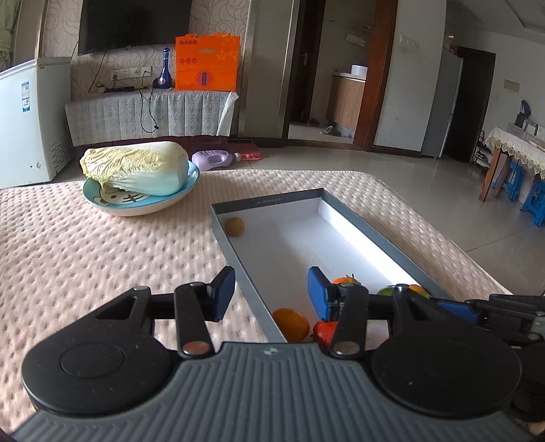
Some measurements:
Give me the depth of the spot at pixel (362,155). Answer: Maybe 2.5 m.
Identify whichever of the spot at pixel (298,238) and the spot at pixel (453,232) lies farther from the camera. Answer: Farther: the spot at pixel (453,232)
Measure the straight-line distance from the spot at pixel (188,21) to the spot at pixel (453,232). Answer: Straight line: 2.4 m.
